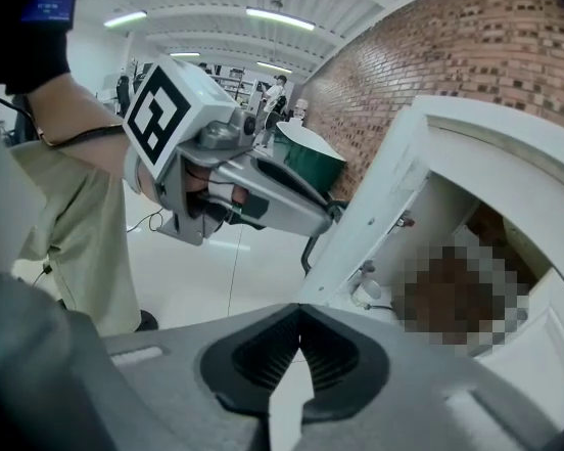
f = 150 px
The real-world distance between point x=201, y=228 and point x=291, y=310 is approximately eleven centimetres.
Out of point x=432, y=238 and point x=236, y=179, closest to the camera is point x=236, y=179.
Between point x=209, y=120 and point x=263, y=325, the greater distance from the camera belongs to point x=209, y=120.
